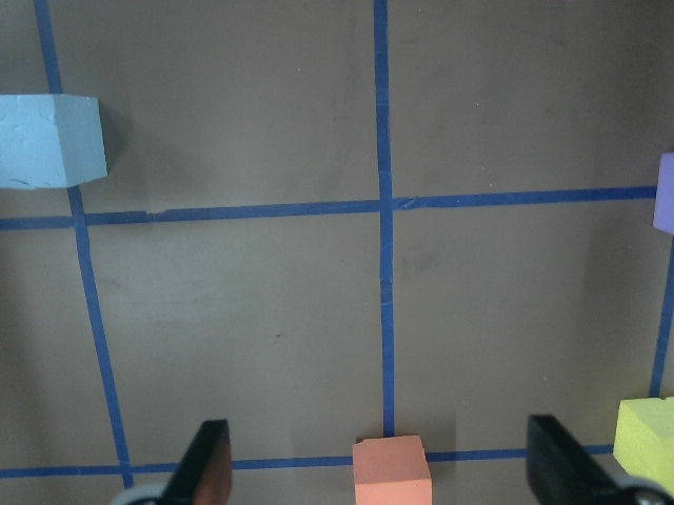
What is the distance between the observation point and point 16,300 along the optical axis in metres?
0.409

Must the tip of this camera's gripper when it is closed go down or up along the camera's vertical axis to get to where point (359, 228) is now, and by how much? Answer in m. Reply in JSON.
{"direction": "up", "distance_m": 0.077}

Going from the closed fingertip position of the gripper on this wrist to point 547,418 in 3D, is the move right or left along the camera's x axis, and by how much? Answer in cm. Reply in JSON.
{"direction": "right", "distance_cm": 4.8}

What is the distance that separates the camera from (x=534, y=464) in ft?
0.460

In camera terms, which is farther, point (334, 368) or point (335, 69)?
point (334, 368)

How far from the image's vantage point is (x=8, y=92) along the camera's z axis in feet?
1.196

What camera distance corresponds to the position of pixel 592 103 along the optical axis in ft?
1.199

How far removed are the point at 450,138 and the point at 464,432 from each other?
263 mm

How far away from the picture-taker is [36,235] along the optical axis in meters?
0.394

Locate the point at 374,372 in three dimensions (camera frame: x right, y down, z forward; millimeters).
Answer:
(31, 105, 428)

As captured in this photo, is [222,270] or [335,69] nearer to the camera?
[335,69]

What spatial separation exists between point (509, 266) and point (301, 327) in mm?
179

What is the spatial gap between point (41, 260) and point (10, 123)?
129mm

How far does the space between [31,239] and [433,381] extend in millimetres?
356

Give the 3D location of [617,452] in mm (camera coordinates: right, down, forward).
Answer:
(251, 181, 439)

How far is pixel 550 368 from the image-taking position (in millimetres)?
426

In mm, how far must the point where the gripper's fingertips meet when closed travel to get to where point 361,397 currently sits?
283

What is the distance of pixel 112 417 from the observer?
0.440 metres

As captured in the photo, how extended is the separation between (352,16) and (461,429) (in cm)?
35.8

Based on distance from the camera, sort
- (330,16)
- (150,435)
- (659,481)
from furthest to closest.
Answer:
(150,435), (659,481), (330,16)

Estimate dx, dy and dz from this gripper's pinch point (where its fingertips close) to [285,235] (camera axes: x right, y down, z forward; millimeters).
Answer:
(-55, -72, 234)

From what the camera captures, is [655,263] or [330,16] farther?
[655,263]

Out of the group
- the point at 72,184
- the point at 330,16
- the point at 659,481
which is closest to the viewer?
the point at 72,184

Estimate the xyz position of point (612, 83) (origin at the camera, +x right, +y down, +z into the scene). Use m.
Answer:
(0.202, -0.125, 0.362)

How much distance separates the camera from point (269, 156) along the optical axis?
0.377 m

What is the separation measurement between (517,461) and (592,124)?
0.995 feet

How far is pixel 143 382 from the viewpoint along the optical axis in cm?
43.0
